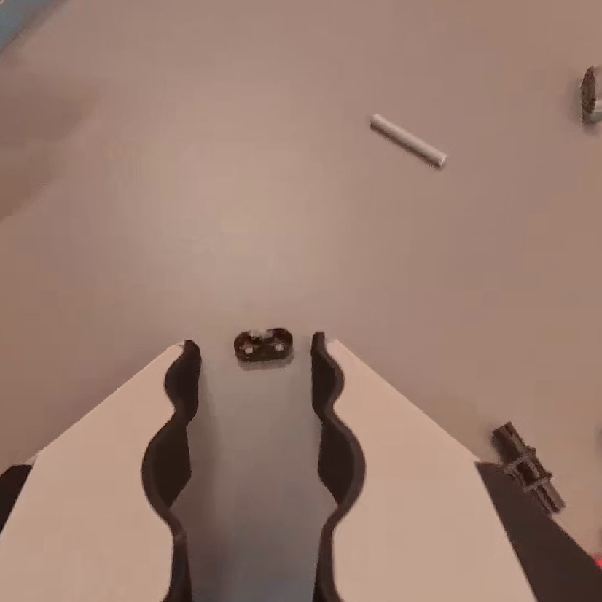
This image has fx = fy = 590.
<question>Estimate how far the point at (70, 498) lies from the grey axle seen at (408, 140) in the physical scene. Reply in plain English.</question>
<answer>A string stretched from the grey axle seen at (408, 140) to the point at (70, 498) would measure 0.136 metres.</answer>
<question>Estimate how far the point at (212, 303) lies from the point at (267, 488) in the physical scene. Reply in plain English.</question>
<answer>A string stretched from the point at (267, 488) to the point at (212, 303) would measure 0.052 metres.</answer>
<question>Estimate how far the point at (336, 107) lies from the point at (489, 27) in the physical scene. Reply in plain English.</question>
<answer>A string stretched from the point at (489, 27) to the point at (336, 107) would measure 0.052 metres.</answer>
<question>Estimate how far the point at (329, 425) lies from the point at (449, 259) in the physical scene. Reply in plain English.</question>
<answer>A string stretched from the point at (449, 259) to the point at (329, 425) would measure 0.080 metres.</answer>
<question>Estimate the distance between the camera and the point at (449, 259). Reply in plain English.</question>
<answer>Seen from the camera, the point at (449, 259) lies at a depth of 0.167 metres.</answer>
<question>In this image, is the grey axle seen at (408, 140) over 0.08 metres away from the camera?</question>
<answer>Yes.</answer>
